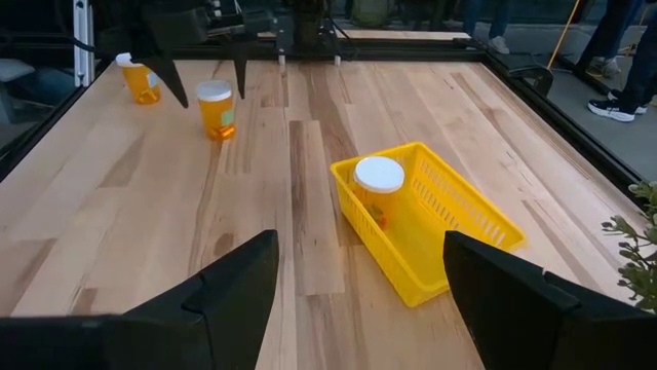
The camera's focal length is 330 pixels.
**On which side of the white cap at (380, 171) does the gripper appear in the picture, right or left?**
left

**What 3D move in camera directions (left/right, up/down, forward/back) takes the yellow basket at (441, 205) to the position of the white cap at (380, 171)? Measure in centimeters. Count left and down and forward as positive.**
+7.1, -3.3, -4.4

